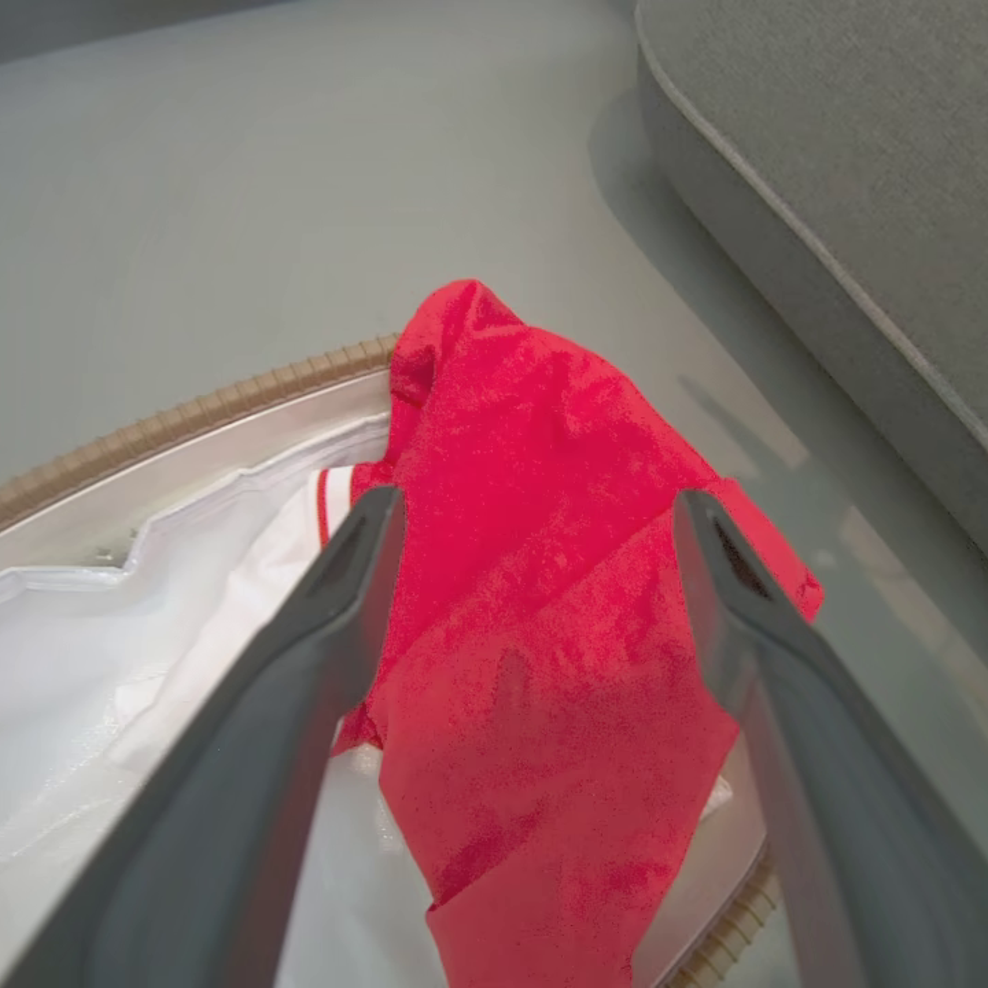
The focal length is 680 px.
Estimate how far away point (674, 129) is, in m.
0.418
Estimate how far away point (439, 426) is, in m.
0.250
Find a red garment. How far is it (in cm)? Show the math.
Pixel: (535, 616)
Edge pixels: (416, 861), (645, 400)
Span in the image = sqrt((645 - 416)^2 + (861 - 400)^2) = 515 px
Physical span ≈ 18.1 cm
Depth = focal length * physical span / span in the image = 680 * 18.1 / 515 = 23.9 cm
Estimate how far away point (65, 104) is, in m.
0.430
